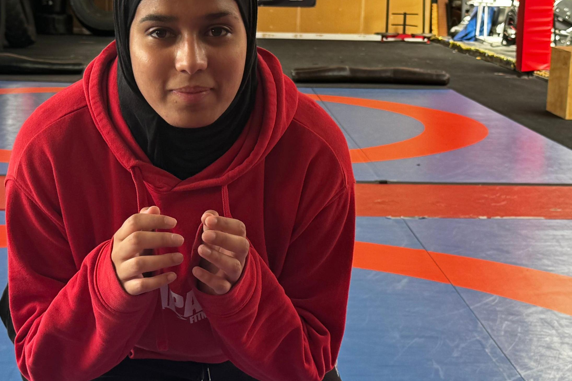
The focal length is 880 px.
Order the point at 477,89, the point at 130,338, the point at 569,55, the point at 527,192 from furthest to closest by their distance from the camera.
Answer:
the point at 477,89 > the point at 569,55 > the point at 527,192 > the point at 130,338

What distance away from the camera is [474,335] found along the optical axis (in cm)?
329

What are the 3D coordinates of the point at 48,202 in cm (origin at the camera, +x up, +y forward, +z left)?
(-2, 159, 43)

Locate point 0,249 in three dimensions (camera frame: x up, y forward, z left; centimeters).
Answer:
(-28, 411, 135)

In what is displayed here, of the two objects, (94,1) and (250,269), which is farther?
(94,1)

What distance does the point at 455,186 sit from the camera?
18.5 ft

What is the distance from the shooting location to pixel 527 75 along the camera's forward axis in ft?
41.9

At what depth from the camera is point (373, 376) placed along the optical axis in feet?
9.56

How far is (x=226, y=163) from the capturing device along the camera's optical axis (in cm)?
160

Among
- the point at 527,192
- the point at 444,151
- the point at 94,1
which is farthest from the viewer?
the point at 94,1

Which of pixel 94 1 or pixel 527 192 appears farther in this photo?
pixel 94 1

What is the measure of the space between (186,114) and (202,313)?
393mm

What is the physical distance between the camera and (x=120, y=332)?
1443 mm

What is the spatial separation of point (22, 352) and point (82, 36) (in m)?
16.8

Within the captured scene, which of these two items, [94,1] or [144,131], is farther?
[94,1]

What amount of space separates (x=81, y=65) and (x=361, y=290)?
27.9 ft

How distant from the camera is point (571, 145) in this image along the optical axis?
749 cm

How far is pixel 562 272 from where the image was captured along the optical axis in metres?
4.08

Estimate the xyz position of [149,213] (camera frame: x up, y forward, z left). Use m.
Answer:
(-0.04, 1.32, 0.21)

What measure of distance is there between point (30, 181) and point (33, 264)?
16cm

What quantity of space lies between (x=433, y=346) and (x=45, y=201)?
1.93 m

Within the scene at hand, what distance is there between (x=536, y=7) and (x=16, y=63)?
277 inches

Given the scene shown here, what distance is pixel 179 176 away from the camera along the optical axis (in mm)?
1612
